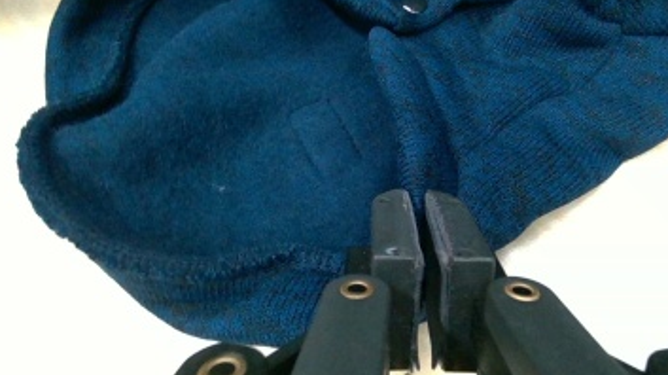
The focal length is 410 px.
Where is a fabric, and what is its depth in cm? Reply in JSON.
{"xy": [263, 97], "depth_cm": 16.9}
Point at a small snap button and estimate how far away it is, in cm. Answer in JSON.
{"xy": [415, 2], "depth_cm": 18.3}
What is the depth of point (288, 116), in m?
0.166
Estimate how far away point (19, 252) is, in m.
0.156
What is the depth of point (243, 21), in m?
0.178
